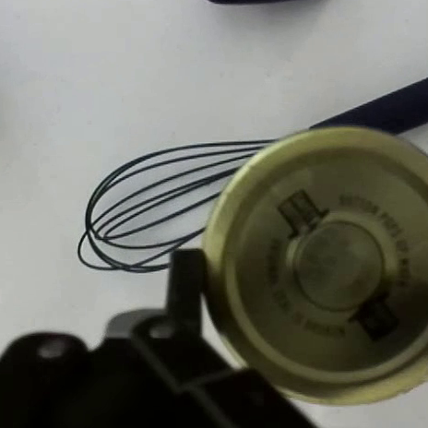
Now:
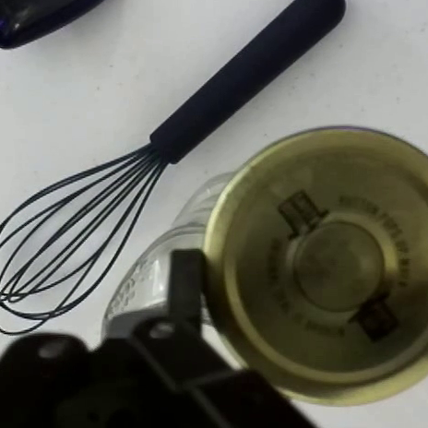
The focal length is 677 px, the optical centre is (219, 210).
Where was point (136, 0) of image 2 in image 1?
[336, 10]
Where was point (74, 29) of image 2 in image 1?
[270, 15]
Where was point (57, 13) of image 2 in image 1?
out of view
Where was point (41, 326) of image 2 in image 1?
[109, 285]
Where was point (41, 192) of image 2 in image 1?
[174, 149]
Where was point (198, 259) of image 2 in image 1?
on the gripper
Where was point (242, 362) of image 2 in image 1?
on the gripper
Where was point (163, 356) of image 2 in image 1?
on the gripper
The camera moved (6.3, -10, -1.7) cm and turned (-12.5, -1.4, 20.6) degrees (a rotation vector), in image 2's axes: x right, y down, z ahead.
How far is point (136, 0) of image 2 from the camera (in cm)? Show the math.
Same point in image 1: (336, 10)
Lens distortion: small
Without the rotation = (336, 10) rotated by (12.5, 1.4, -20.6) degrees = (251, -199)
Shift in y = -199 − 0 = -199 px
Pixels from centre = -199 − 210 = -409 px
Depth = (focal length × move down − pixels from centre × move ahead) ÷ shift = (677 × (-10) − (-409) × (-1.7)) ÷ (-199) = (-6770 − 695.3) ÷ (-199) = -7465.3 ÷ (-199) = 37.5 cm
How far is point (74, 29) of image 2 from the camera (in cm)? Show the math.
Same point in image 1: (270, 15)
Lens distortion: small
Without the rotation = (270, 15) rotated by (12.5, 1.4, -20.6) degrees = (185, -165)
Shift in y = -165 − 29 = -194 px
Pixels from centre = -165 − 210 = -375 px
Depth = (focal length × move down − pixels from centre × move ahead) ÷ shift = (677 × (-10) − (-375) × (-1.7)) ÷ (-194) = (-6770 − 637.5) ÷ (-194) = -7407.5 ÷ (-194) = 38.2 cm
